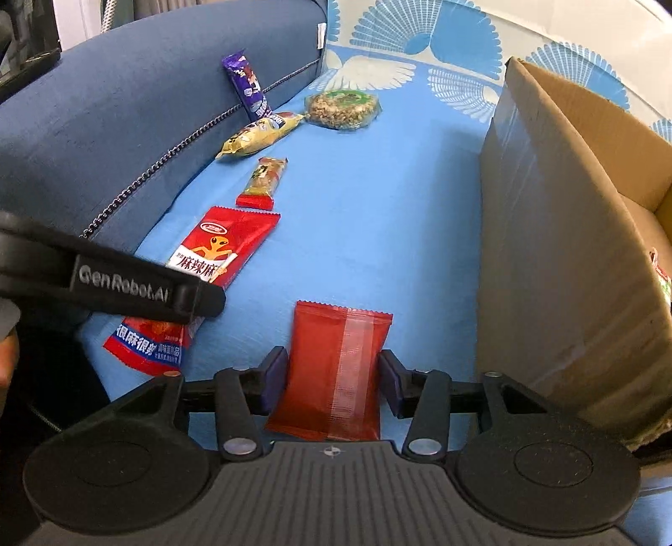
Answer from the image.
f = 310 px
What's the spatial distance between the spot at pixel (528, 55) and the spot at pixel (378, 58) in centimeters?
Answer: Around 29.0 centimetres.
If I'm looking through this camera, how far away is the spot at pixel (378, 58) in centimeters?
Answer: Around 48.1 centimetres.
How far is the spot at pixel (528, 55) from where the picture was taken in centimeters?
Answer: Around 37.3 centimetres.
